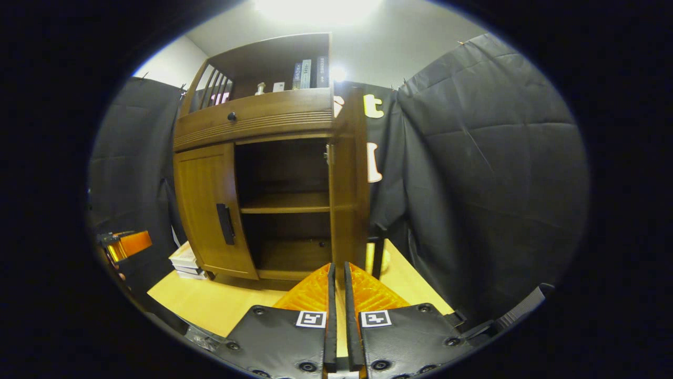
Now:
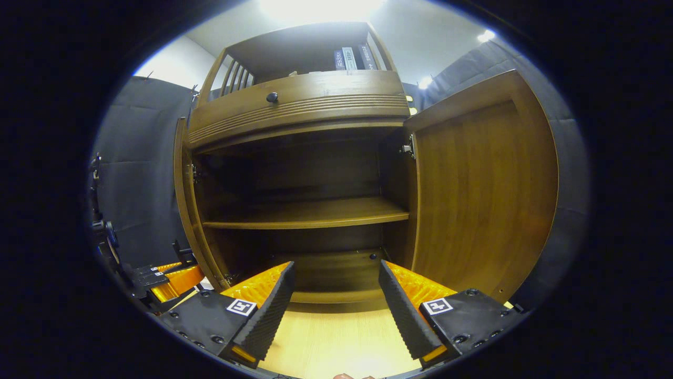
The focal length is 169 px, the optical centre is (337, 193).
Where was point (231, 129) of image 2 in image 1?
[205, 139]
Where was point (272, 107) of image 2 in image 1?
[232, 123]
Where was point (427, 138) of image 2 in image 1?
[335, 150]
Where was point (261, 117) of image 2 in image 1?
[224, 130]
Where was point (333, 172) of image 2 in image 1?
[290, 169]
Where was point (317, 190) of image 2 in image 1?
[277, 184]
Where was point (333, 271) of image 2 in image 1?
[286, 254]
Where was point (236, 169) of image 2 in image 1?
hidden
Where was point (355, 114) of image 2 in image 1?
[289, 130]
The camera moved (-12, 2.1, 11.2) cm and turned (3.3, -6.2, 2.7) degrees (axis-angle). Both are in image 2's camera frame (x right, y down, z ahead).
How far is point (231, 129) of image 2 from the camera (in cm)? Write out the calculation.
Match in image 1: (205, 139)
Lens distortion: too large to triangulate
Depth by eye: about 29.6 cm
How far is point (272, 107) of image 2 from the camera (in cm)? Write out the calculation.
Match in image 1: (232, 123)
Lens distortion: too large to triangulate
Depth by eye: about 29.2 cm
